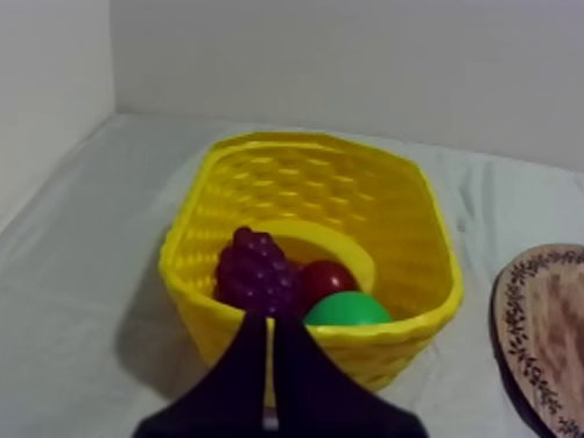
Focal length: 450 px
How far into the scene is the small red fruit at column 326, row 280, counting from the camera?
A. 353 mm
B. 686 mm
A

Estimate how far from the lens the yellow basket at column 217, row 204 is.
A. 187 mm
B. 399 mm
B

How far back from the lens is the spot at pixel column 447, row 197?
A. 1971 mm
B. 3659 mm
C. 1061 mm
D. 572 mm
D

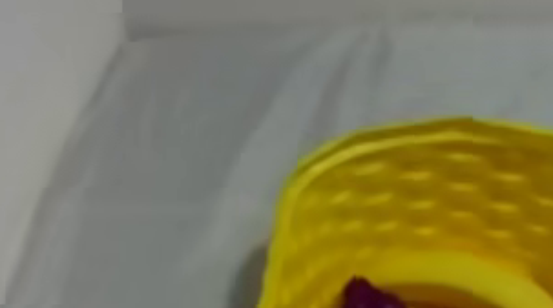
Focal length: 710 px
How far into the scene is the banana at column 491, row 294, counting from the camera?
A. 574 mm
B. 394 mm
B

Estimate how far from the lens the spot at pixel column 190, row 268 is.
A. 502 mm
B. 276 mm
A

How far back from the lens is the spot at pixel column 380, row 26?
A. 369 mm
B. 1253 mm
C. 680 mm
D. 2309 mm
C

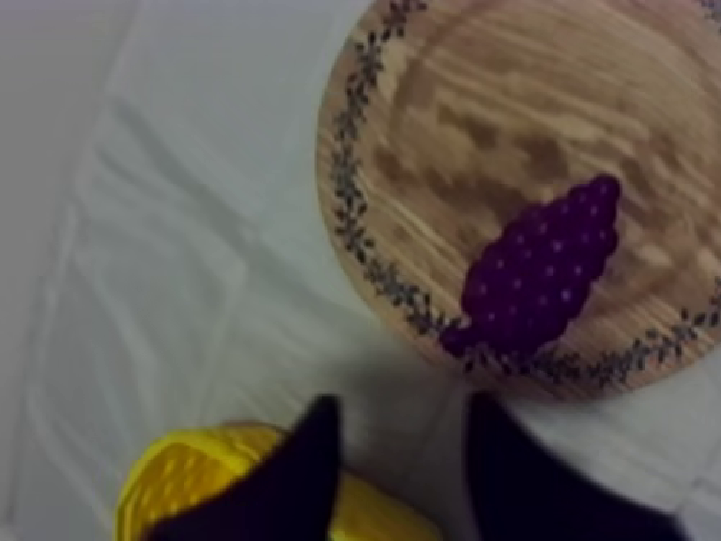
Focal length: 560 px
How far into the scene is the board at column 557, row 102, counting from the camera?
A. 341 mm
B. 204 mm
A

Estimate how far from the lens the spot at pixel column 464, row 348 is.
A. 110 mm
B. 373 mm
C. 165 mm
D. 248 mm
B

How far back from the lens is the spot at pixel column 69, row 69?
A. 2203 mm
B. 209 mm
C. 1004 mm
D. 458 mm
D

